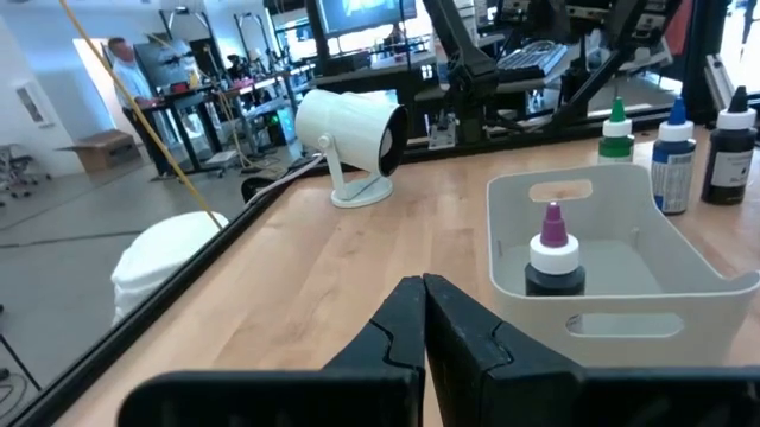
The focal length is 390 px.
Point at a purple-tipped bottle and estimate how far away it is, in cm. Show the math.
Pixel: (555, 273)
Edges: (555, 202), (555, 295)
Apparent span = 295 - 202 = 93 px
Physical span ≈ 5.8 cm
Distance = focal length * physical span / apparent span = 390 * 5.8 / 93 = 24.3 cm
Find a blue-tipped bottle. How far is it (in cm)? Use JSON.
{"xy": [673, 144], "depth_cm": 38.6}
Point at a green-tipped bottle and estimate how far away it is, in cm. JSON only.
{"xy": [615, 142], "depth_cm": 44.3}
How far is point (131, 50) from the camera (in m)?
3.512
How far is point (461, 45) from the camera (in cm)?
66.0
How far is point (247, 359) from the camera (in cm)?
35.0
